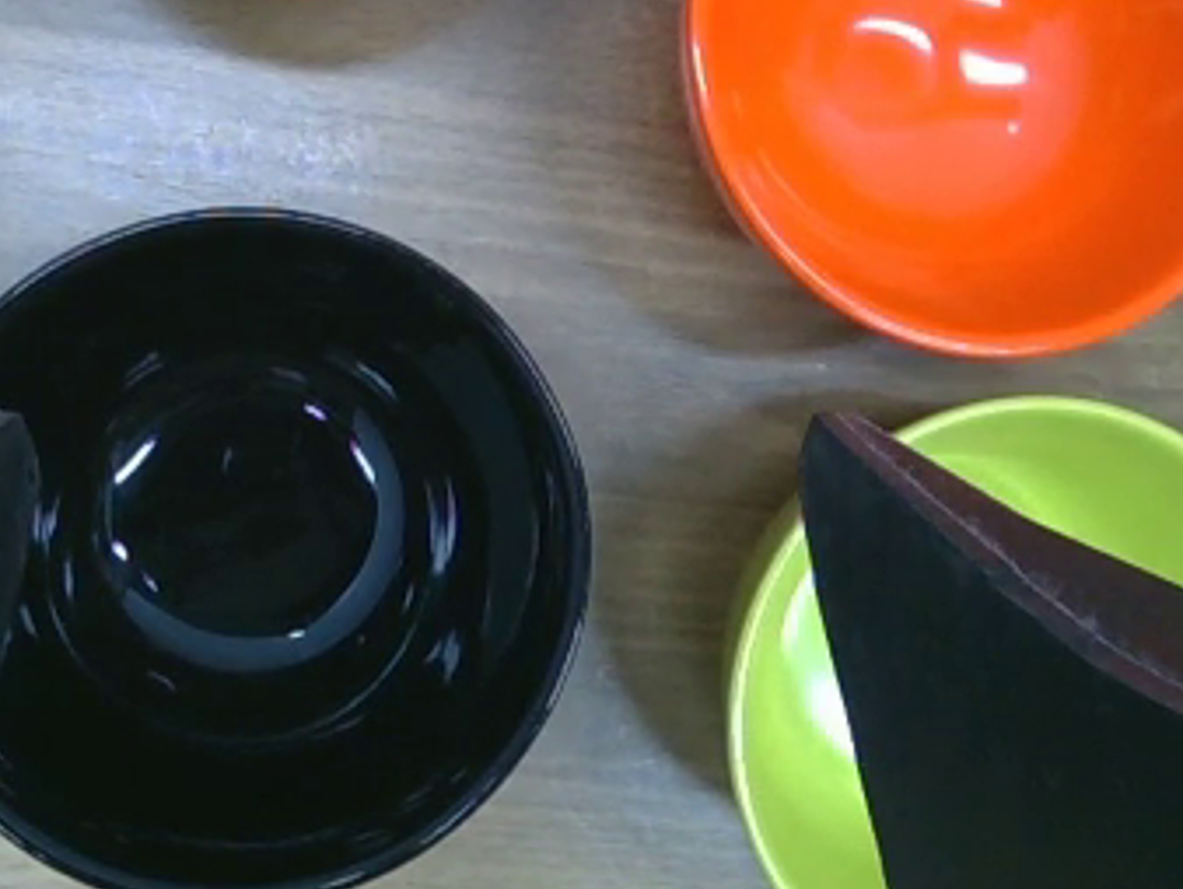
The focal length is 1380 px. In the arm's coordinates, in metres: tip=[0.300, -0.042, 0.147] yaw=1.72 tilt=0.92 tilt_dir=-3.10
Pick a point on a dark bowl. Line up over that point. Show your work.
Dark bowl: at (302, 607)
Where the gripper would land: (358, 399)
Gap right in the image ≈ -0.011 m
Gap up in the image ≈ -0.040 m
Image right, in the arm's axes = (cos(yaw), sin(yaw)) = (cos(1.72), sin(1.72)) = (-0.149, 0.989)
Image up, in the arm's axes = (-sin(yaw), cos(yaw)) = (-0.989, -0.149)
Move = gap right * image right + gap up * image up = -0.011 * (-0.149, 0.989) + (-0.040) * (-0.989, -0.149) = (0.041, -0.005) m
Goal = tip + move = (0.300, -0.042) + (0.041, -0.005) = (0.341, -0.047) m
Distance to move = sqrt(0.041^2 + (-0.005)^2) = 0.041 m
Lined up before the move (within 0.02 m)? 0.041 >= 0.02, so no
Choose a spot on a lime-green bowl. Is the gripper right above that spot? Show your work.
Lime-green bowl: at (1104, 477)
Where the gripper would land: (358, 399)
Gap right in the image ≈ 0.142 m
Gap up in the image ≈ -0.016 m
Image right, in the arm's axes = (cos(yaw), sin(yaw)) = (cos(1.72), sin(1.72)) = (-0.149, 0.989)
Image up, in the arm's axes = (-sin(yaw), cos(yaw)) = (-0.989, -0.149)
Move = gap right * image right + gap up * image up = 0.142 * (-0.149, 0.989) + (-0.016) * (-0.989, -0.149) = (-0.005, 0.143) m
Goal = tip + move = (0.300, -0.042) + (-0.005, 0.143) = (0.295, 0.101) m
Distance to move = sqrt((-0.005)^2 + 0.143^2) = 0.143 m
Lined up (within 0.02 m)? 0.143 >= 0.02, so no
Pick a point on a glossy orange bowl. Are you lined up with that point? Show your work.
Glossy orange bowl: at (995, 5)
Where the gripper would land: (358, 399)
Gap right in the image ≈ 0.124 m
Gap up in the image ≈ 0.075 m
Image right, in the arm's axes = (cos(yaw), sin(yaw)) = (cos(1.72), sin(1.72)) = (-0.149, 0.989)
Image up, in the arm's axes = (-sin(yaw), cos(yaw)) = (-0.989, -0.149)
Move = gap right * image right + gap up * image up = 0.124 * (-0.149, 0.989) + 0.075 * (-0.989, -0.149) = (-0.093, 0.111) m
Goal = tip + move = (0.300, -0.042) + (-0.093, 0.111) = (0.207, 0.069) m
Distance to move = sqrt((-0.093)^2 + 0.111^2) = 0.145 m
Lined up (within 0.02 m)? 0.145 >= 0.02, so no
